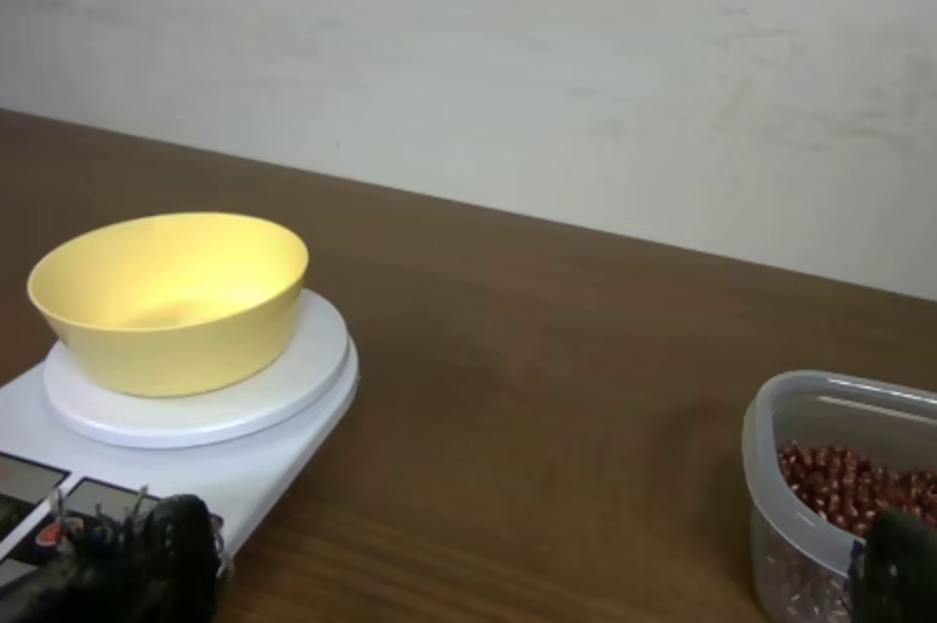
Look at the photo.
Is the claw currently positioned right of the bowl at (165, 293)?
Yep.
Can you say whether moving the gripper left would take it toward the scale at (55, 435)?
Yep.
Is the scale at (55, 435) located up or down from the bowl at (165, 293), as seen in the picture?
Down.
